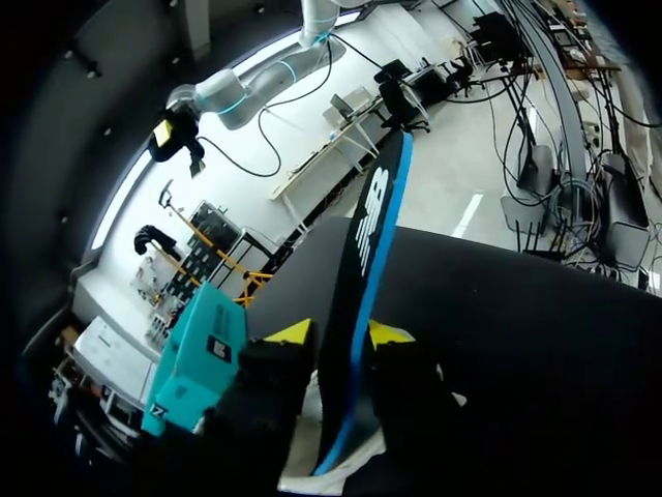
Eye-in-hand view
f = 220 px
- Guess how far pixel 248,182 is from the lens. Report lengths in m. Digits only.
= 2.7
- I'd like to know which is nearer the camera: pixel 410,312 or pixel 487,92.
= pixel 410,312
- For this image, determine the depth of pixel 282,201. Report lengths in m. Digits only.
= 3.0
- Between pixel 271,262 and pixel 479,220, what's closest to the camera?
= pixel 479,220
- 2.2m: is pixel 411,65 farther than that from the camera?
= Yes
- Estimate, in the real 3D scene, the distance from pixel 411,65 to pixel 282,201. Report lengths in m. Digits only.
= 3.5
